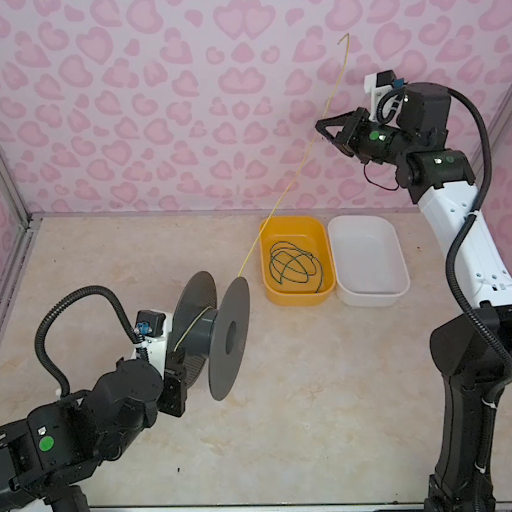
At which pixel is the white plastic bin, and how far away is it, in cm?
(365, 247), 118.6 cm
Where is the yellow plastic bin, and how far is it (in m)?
(297, 266), 1.118 m
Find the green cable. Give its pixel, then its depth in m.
(290, 262), 1.108 m
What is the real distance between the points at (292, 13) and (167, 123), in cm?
35.7
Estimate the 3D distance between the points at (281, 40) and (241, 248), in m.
0.495
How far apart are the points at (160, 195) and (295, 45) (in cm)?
50.9
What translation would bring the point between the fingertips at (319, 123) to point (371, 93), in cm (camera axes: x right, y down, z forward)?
7.0, -2.9, -7.4
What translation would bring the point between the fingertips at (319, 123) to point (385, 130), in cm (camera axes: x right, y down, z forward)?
8.2, 4.0, -10.3
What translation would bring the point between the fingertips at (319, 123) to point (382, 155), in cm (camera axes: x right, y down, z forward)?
7.8, 7.9, -10.1
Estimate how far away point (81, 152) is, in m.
1.112
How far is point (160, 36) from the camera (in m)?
0.912
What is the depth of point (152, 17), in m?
0.888
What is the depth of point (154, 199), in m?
1.235
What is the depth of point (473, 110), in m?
0.712
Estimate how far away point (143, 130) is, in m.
1.071
